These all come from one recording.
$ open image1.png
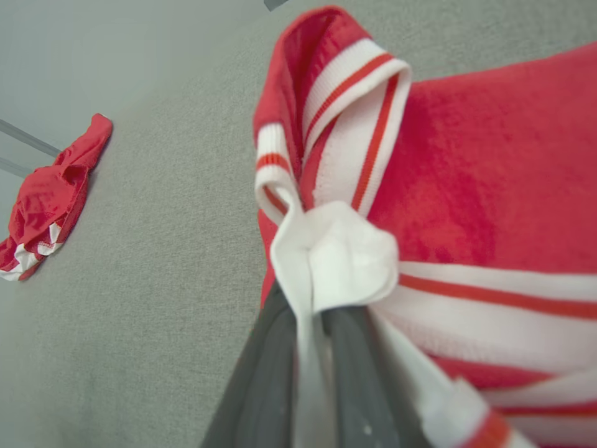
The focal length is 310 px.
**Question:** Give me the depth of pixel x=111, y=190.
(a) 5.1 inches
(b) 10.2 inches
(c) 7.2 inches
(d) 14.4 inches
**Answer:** (d)

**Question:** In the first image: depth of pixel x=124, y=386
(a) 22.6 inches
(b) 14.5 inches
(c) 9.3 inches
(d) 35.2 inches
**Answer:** (c)

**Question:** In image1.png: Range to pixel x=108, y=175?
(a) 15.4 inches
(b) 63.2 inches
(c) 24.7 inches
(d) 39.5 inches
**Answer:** (a)

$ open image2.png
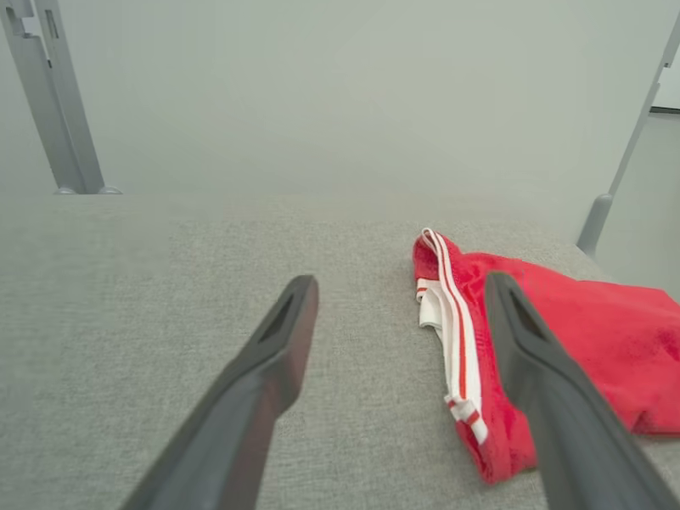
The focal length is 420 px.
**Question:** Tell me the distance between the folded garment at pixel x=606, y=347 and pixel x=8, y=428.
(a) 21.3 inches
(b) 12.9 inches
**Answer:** (b)

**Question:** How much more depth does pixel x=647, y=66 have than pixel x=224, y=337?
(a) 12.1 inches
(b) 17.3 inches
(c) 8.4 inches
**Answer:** (b)

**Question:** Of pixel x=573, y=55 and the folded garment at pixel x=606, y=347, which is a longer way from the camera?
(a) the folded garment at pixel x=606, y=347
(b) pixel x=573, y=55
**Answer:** (b)

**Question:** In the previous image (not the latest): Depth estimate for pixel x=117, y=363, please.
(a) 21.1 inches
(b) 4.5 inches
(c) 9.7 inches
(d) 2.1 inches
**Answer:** (c)

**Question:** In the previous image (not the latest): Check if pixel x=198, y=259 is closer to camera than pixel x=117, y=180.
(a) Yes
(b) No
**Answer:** (a)

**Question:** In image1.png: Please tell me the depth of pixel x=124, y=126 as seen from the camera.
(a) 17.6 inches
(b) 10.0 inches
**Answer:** (a)

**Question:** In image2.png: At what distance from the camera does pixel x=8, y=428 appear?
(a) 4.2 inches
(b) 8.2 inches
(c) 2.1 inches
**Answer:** (b)

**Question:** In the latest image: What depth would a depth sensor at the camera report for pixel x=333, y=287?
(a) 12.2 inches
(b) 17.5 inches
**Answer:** (a)

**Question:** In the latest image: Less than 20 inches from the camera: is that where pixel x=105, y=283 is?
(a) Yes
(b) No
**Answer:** (a)

